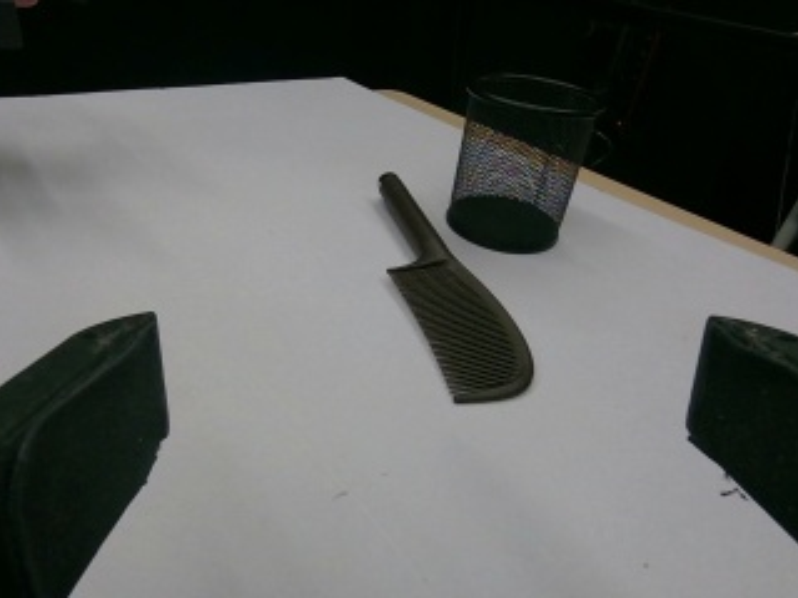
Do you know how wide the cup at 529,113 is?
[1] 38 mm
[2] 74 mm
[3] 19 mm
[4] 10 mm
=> [2]
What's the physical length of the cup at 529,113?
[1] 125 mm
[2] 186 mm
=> [1]
